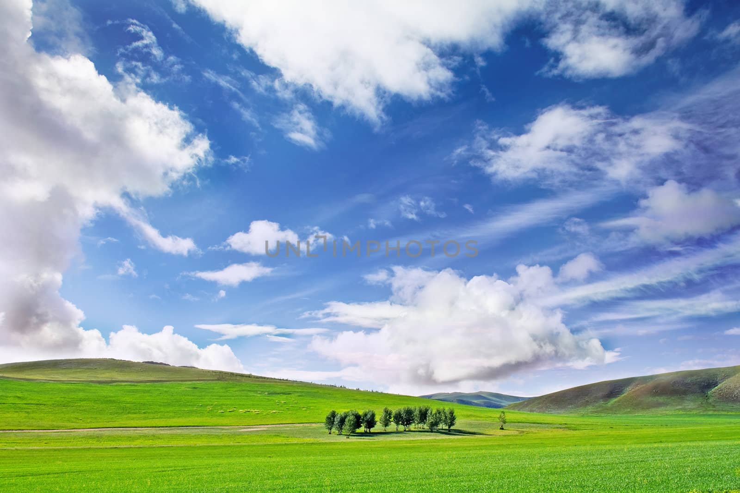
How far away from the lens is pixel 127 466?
1977 inches

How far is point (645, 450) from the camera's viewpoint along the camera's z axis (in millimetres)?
49125

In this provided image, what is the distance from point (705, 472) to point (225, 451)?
61.6 m

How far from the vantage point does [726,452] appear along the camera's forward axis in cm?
4116

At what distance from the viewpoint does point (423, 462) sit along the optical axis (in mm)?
46281

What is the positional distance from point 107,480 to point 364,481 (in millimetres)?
25574

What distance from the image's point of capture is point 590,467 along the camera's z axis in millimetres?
36406

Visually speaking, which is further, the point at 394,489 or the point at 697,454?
the point at 697,454

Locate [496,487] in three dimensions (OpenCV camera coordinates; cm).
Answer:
(846, 1609, 2814)

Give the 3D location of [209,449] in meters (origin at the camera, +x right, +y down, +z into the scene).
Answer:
(-26.62, 33.73, 70.12)

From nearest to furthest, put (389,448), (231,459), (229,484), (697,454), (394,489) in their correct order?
1. (394,489)
2. (229,484)
3. (697,454)
4. (231,459)
5. (389,448)

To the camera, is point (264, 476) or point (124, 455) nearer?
point (264, 476)

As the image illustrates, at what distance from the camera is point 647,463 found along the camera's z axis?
37.0 meters

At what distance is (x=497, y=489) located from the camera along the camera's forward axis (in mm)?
27344

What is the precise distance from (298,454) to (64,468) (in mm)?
29041

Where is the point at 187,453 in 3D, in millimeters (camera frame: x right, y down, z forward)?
(-27923, 31700, 64438)

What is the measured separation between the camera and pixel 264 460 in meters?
52.3

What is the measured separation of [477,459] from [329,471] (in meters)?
18.1

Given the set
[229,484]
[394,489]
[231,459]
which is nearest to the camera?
[394,489]

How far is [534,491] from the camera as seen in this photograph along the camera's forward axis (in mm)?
26109

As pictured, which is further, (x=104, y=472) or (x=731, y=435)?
(x=731, y=435)

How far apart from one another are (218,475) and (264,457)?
20104mm

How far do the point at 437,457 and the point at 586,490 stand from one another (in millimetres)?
28621
